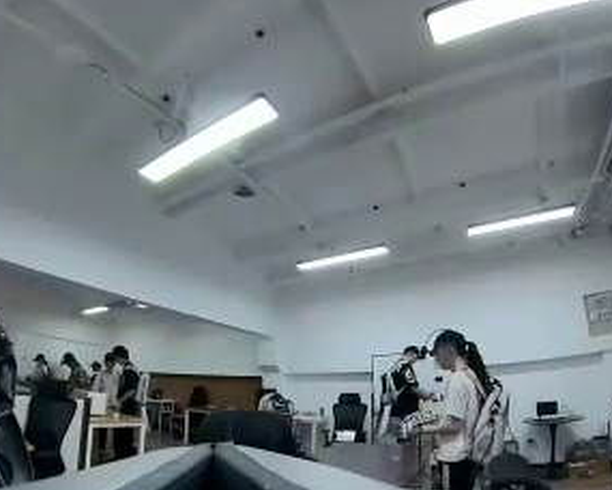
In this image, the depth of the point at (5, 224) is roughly 2.32 m.
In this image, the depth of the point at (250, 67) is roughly 2.69 m.
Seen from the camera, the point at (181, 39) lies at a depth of 2.36 m.
